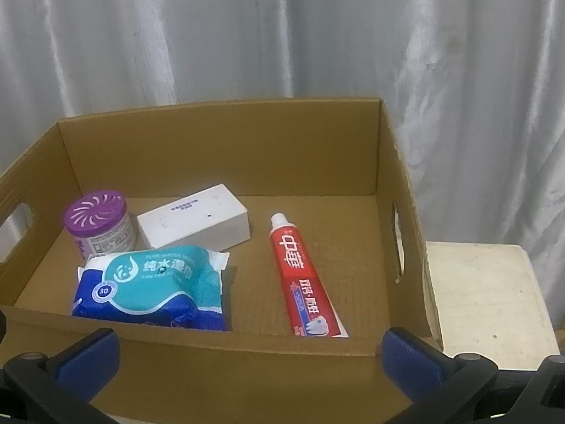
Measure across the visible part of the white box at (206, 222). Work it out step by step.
True size ≈ 9.9 cm
Edge pixels: (147, 245), (245, 208)
Size in pixels = √((245 - 147)² + (245 - 208)²) = 105 px
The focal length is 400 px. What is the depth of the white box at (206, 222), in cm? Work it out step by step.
Depth = focal length × true size / size in pixels = 400 × 9.9 / 105 = 37.7 cm
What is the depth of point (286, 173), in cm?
45.5
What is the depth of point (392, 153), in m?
0.334
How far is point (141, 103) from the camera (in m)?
0.572
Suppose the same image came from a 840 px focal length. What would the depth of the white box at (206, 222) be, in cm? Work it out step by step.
Depth = focal length × true size / size in pixels = 840 × 9.9 / 105 = 79.2 cm
